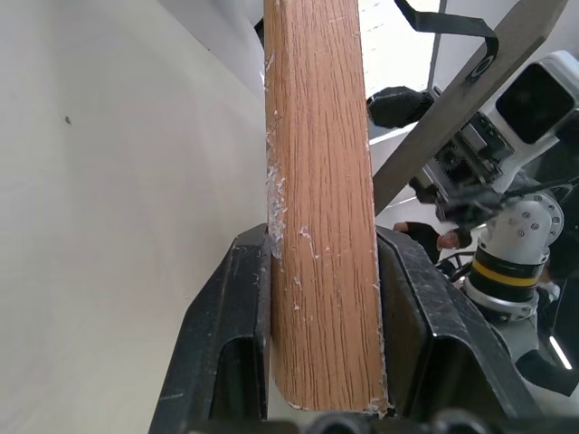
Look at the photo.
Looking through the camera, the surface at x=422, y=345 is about 6 cm away.
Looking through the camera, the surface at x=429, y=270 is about 7 cm away.
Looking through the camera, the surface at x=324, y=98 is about 9 cm away.
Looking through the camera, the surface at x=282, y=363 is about 8 cm away.
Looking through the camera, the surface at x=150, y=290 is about 17 cm away.
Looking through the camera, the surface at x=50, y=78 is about 16 cm away.
